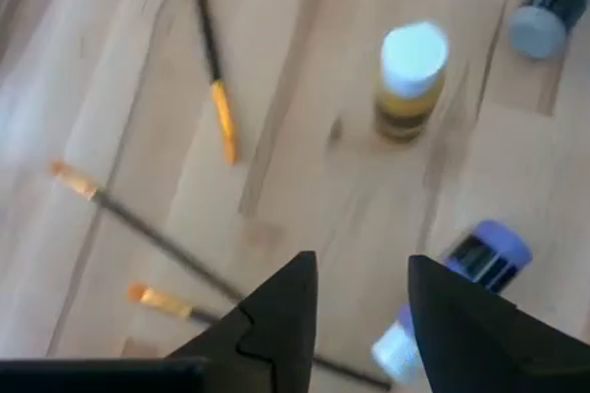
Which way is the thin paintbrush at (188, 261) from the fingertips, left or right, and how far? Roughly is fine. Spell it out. Ten centimetres left
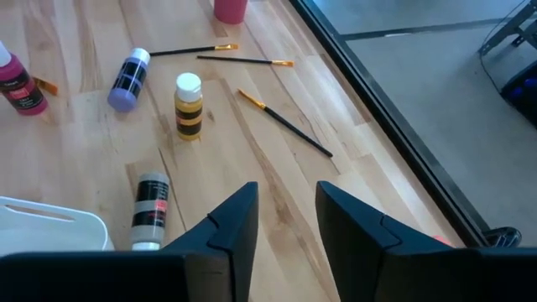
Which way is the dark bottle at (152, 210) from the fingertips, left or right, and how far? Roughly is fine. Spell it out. Thirteen centimetres left
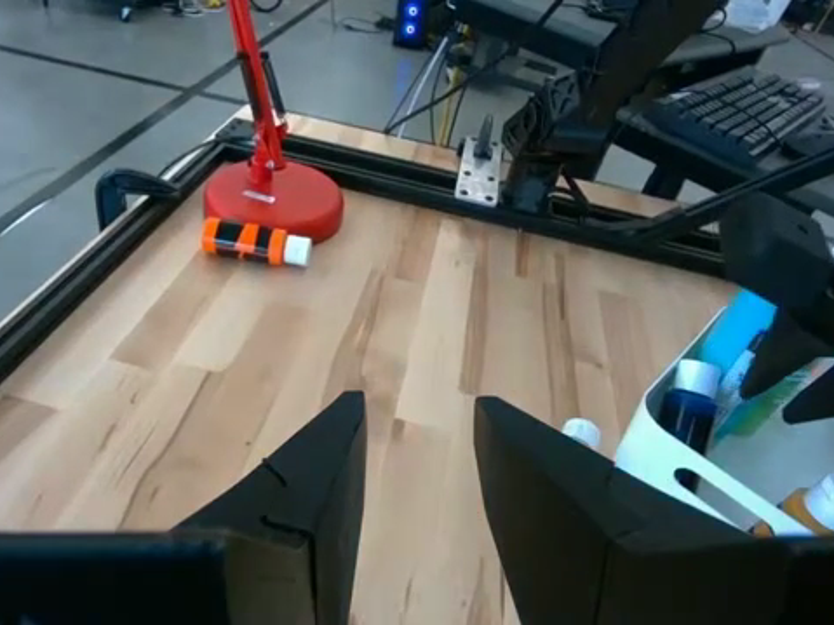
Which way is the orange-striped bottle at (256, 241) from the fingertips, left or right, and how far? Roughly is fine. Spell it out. Twelve centimetres left
